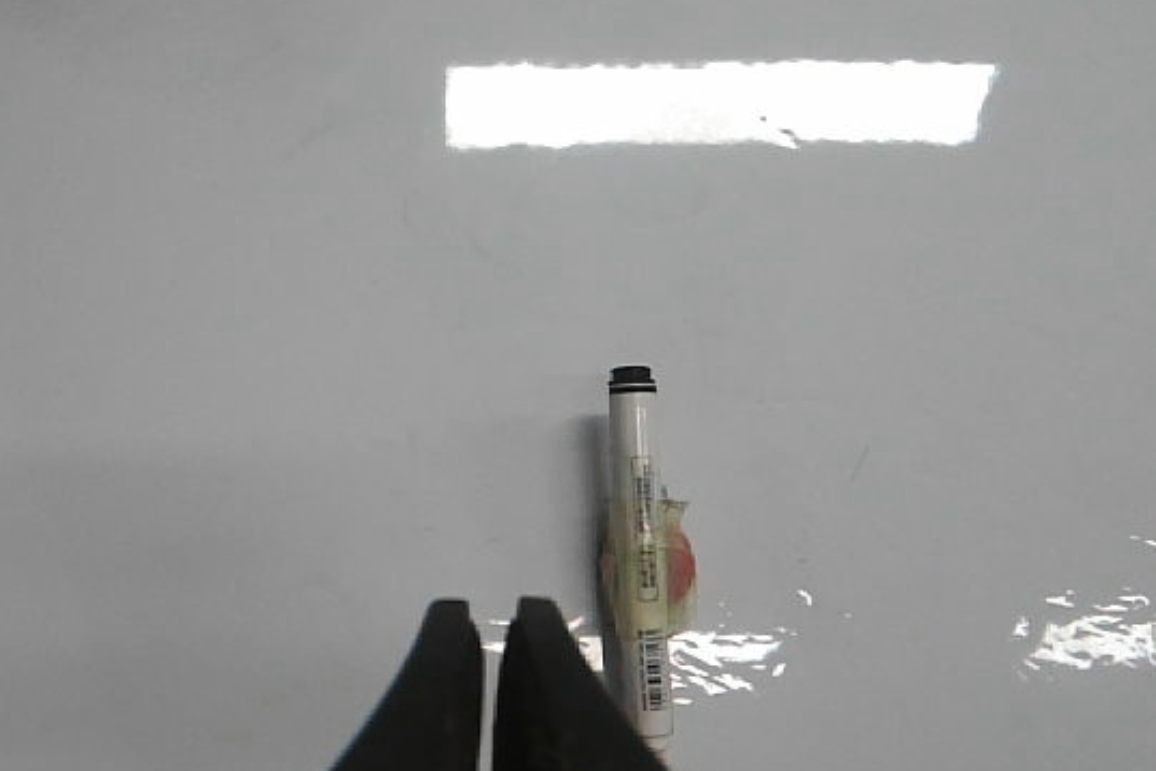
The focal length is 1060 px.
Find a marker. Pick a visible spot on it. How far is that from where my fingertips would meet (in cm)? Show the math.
Where the fingertips would meet: at (491, 676), depth ≈ 11.6 cm
Marker: at (633, 505), depth ≈ 32.9 cm
Ahead = object depth − fingertip depth = 32.9 − 11.6 = 21.3 cm
Right of the fingertips ≈ 4.4 cm
Down from the fingertips ≈ 0.7 cm
Straight-line distance = √(ahead² + right² + down²) = √(21.3² + 4.4² + 0.7²) = 21.8 cm
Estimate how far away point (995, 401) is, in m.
0.372
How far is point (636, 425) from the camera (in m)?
0.331
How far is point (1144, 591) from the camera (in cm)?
36.9
